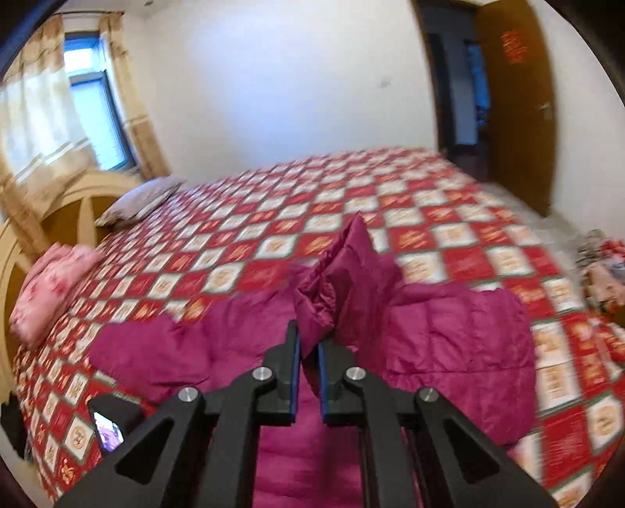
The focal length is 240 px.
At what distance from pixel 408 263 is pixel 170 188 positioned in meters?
1.453

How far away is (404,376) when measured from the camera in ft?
0.679

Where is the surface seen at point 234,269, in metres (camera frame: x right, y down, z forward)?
(-0.136, 0.008, 0.440)

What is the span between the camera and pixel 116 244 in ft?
2.692

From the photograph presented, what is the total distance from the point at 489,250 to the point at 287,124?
1876 millimetres

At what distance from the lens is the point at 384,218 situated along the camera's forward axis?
48.2 cm

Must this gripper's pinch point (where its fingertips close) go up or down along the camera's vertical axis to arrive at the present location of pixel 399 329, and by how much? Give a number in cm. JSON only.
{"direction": "down", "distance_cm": 3.6}

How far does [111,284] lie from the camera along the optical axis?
52.1 cm

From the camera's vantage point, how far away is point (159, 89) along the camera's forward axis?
139.3 centimetres

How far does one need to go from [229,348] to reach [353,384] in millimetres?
238

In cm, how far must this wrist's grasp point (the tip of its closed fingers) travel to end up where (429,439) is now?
9.0

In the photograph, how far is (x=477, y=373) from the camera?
17.1cm

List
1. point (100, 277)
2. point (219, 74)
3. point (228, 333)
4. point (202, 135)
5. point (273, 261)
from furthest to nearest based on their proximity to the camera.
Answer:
point (202, 135)
point (219, 74)
point (100, 277)
point (273, 261)
point (228, 333)

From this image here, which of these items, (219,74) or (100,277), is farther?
(219,74)

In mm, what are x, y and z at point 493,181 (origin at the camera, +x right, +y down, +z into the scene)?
(2079, -931, 1922)

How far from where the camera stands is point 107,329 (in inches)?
14.09

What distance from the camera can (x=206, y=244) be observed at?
0.559 metres

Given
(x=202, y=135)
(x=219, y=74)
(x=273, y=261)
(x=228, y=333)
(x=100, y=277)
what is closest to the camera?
(x=228, y=333)

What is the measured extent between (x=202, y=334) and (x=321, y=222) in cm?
34.6

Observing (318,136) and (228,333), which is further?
(318,136)

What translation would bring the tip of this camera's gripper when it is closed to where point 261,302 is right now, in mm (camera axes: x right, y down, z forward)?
(-62, 14, 195)

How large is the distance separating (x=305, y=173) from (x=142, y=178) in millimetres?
1423

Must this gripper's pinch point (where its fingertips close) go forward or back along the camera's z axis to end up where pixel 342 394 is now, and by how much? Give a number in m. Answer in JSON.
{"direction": "back", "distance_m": 0.053}

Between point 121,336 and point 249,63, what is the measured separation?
205.9 centimetres

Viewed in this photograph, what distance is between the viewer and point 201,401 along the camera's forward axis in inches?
2.53

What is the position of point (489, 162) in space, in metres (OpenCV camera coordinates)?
(2.047, -1.147, 1.900)

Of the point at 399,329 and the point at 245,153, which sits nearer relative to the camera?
the point at 399,329
